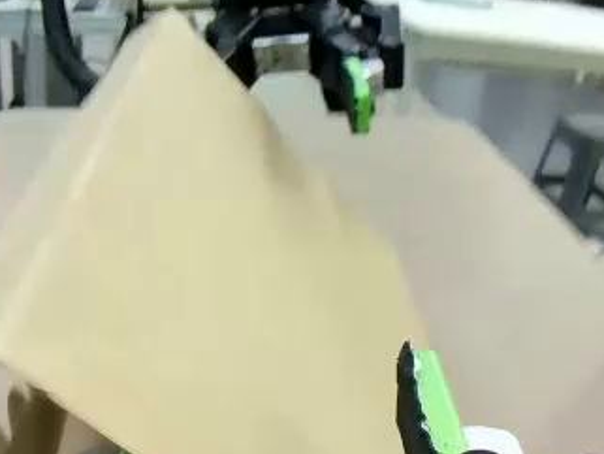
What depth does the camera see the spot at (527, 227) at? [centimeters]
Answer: 62.9 cm
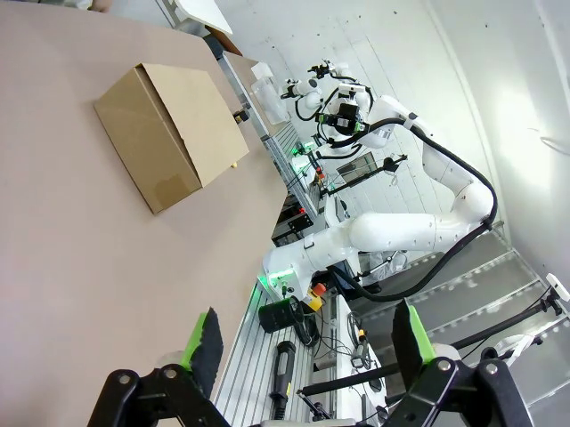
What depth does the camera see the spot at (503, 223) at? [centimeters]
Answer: 331.5 cm
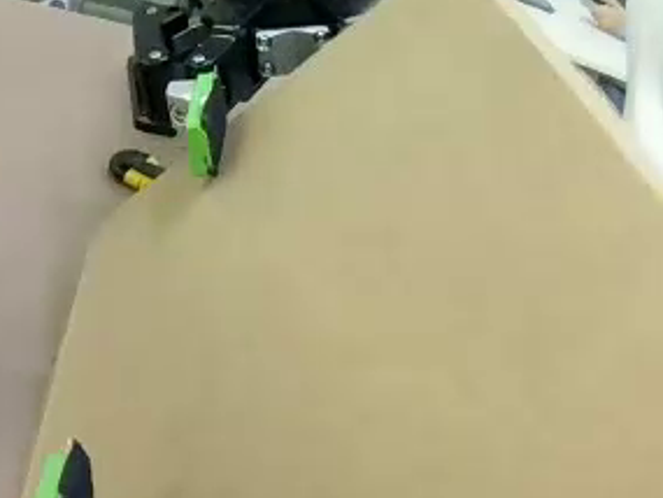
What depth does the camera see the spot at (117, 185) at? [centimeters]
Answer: 52.8 cm
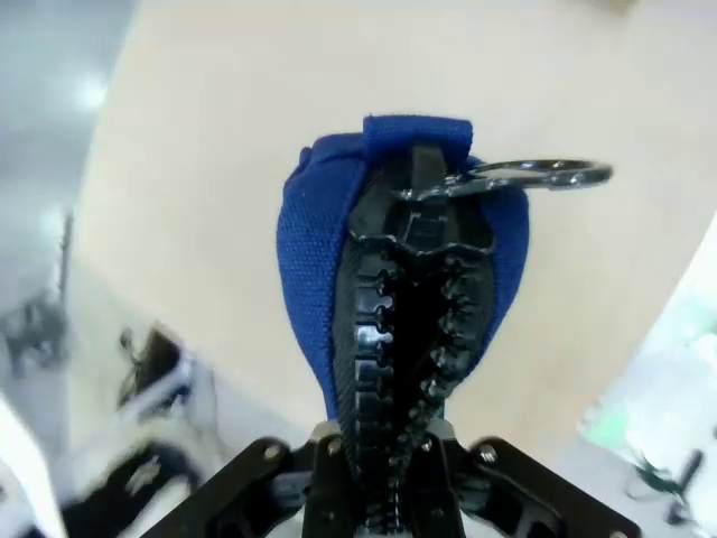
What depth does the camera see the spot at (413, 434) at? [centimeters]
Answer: 9.4 cm
